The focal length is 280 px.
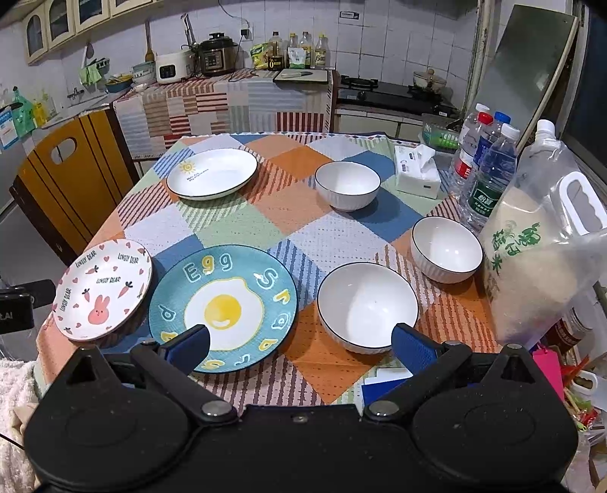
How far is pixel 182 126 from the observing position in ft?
4.57

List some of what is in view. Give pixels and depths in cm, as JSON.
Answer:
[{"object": "large rice bag", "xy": [539, 262], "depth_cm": 24.6}, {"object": "tissue box", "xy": [416, 172], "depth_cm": 51.8}, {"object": "checked tablecloth", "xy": [242, 224], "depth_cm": 48.7}, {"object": "white sun plate", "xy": [212, 174], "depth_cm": 59.4}, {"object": "blue egg plate", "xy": [224, 306], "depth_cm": 36.6}, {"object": "bunny plate", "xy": [102, 288], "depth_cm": 38.1}]

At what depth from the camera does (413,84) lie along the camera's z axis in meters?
1.47

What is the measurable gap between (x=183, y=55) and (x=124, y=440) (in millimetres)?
1860

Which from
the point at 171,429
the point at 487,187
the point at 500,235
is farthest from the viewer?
the point at 487,187

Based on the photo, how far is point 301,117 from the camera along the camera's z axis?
1.35m

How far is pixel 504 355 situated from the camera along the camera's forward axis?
7.2cm

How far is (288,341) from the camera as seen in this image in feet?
1.10

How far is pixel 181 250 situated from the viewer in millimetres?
446

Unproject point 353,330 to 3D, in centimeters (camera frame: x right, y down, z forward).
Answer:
(6.9, 8.3, 34.1)

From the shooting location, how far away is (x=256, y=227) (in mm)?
480

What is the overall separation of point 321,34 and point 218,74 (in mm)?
672

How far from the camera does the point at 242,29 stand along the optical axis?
4.154 feet

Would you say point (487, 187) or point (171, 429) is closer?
point (171, 429)

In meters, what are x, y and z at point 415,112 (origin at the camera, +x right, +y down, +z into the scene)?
(0.647, -0.836, 1.298)

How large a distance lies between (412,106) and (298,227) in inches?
50.77

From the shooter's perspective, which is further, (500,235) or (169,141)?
(169,141)

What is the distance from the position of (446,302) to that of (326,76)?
1.37m
